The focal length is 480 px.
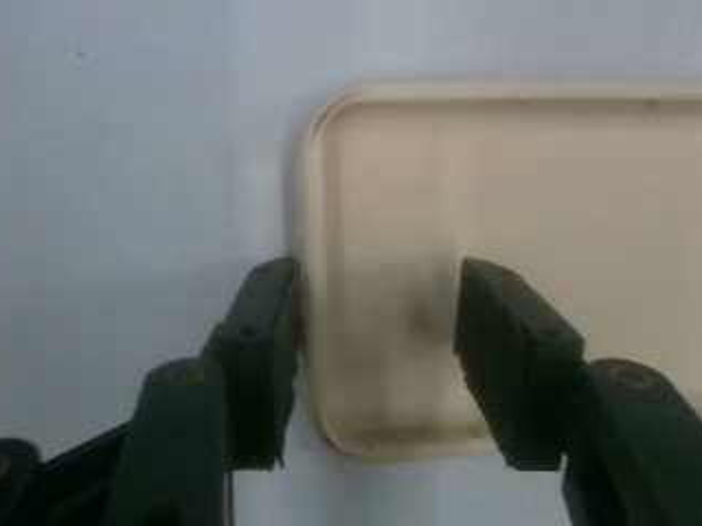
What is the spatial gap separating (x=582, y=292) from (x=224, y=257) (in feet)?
0.292

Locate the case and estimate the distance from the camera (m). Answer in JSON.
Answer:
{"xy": [582, 220], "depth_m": 0.120}

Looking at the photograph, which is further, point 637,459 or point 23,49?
point 23,49

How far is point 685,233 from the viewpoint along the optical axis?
0.124m

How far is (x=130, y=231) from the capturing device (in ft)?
0.344

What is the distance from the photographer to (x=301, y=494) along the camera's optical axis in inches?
4.73

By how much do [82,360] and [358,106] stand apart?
0.282 feet

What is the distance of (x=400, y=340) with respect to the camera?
0.384 feet

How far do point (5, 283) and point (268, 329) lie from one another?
7.3 cm

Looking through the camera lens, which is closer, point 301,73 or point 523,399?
point 523,399

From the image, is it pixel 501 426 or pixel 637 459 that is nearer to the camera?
pixel 637 459

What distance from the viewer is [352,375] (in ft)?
0.380

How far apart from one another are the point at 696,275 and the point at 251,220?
11.5 centimetres

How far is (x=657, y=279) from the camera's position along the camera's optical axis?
0.411ft

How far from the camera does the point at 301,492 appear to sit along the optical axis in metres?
0.120

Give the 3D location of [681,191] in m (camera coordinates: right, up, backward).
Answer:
(0.083, 0.018, -0.123)

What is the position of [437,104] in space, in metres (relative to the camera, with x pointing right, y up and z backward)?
(0.020, 0.036, -0.110)

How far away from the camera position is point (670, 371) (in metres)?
0.129
